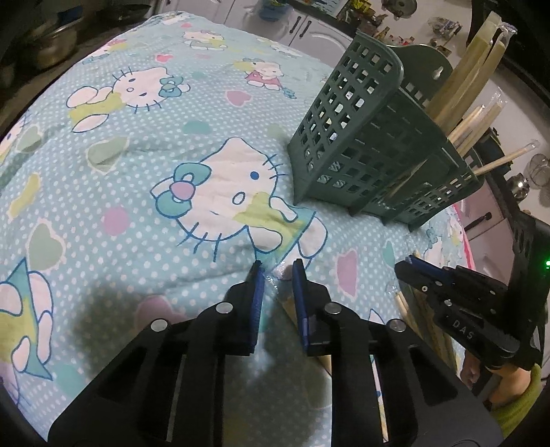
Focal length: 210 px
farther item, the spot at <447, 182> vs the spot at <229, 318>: spot at <447, 182>
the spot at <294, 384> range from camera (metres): 0.090
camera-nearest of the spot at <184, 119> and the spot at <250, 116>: spot at <184, 119>
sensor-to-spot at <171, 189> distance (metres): 0.116
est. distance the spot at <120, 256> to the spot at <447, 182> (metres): 0.248
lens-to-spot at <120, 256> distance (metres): 0.085
